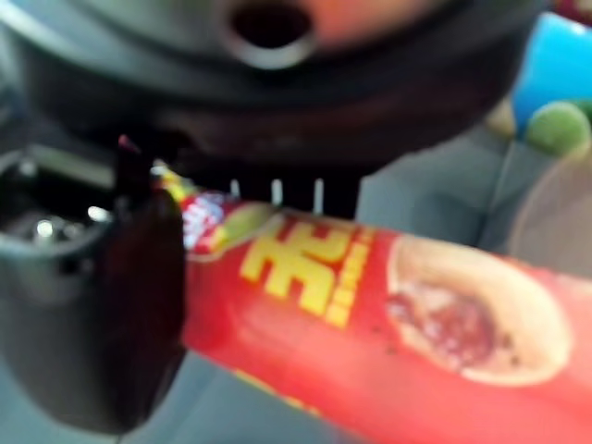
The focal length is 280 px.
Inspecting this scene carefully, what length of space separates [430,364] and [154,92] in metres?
0.082

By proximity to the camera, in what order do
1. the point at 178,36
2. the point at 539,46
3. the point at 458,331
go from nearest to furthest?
the point at 178,36 < the point at 458,331 < the point at 539,46

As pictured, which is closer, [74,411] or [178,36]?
[178,36]

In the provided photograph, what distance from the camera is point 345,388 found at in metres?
0.071

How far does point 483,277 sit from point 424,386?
0.032 meters

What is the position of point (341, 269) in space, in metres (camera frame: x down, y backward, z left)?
(0.011, -0.078, -0.013)

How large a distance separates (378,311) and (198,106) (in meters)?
0.062

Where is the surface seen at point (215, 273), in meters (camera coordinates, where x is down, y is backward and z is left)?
(0.012, -0.081, 0.023)

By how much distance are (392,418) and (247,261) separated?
0.054m

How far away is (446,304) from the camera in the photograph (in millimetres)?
71

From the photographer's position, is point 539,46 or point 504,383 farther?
point 539,46

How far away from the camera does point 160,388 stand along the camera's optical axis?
0.084 metres

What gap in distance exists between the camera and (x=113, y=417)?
0.249ft

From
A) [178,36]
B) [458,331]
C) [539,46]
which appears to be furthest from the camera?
[539,46]

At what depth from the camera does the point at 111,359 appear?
6.8cm

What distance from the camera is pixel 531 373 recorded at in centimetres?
6.2

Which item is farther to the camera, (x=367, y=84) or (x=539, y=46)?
(x=539, y=46)

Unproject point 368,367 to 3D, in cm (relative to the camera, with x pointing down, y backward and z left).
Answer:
(3.4, -6.9, -1.8)

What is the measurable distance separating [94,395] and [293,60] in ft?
0.294

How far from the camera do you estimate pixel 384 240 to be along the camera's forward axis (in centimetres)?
8.2

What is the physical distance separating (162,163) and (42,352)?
0.052m

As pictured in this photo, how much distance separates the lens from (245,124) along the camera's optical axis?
5.2 centimetres

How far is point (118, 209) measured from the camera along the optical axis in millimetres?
57
